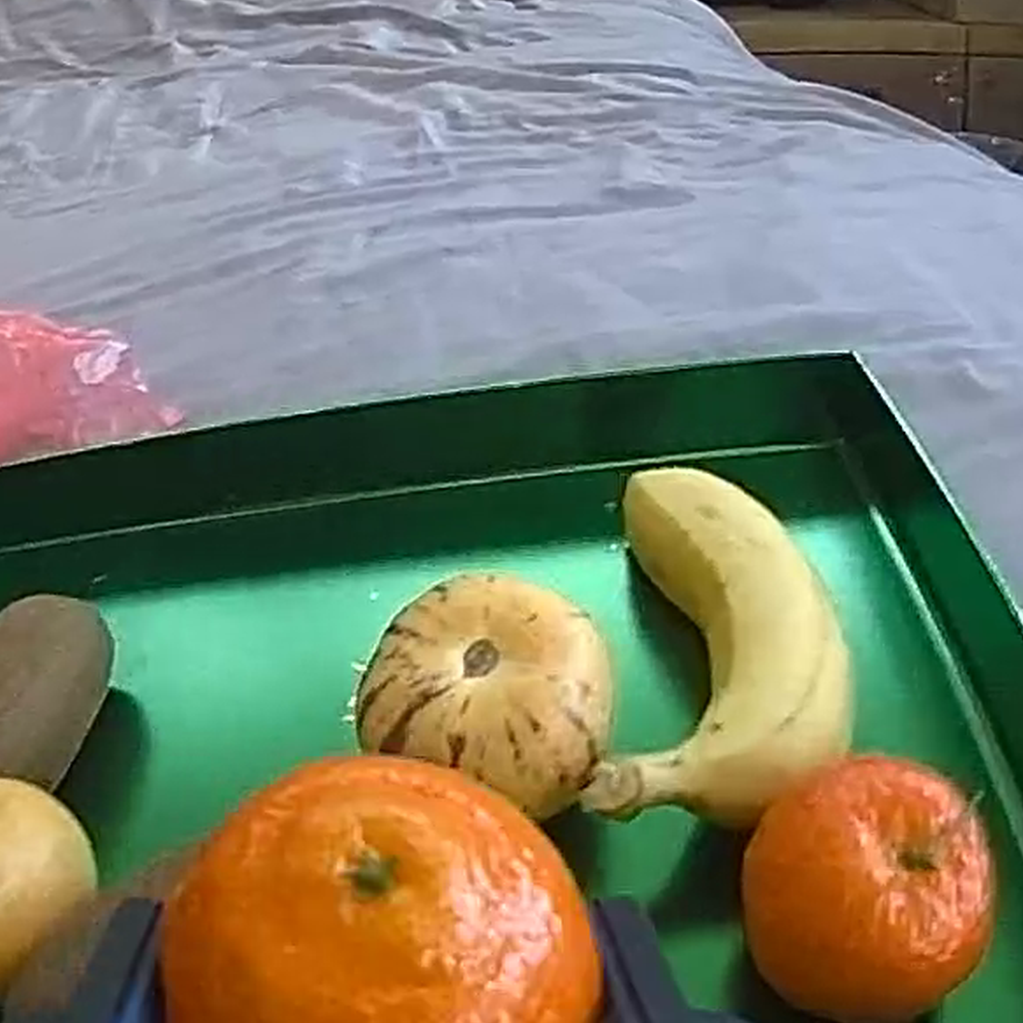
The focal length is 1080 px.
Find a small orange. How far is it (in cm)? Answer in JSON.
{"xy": [869, 883], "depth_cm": 16.2}
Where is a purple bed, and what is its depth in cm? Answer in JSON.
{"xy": [409, 99], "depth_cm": 67.8}
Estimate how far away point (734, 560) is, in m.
0.235
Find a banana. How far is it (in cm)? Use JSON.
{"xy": [751, 643], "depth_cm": 21.6}
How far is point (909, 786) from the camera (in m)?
0.170
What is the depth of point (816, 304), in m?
0.368
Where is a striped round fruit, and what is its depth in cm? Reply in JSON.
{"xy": [488, 686], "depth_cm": 20.6}
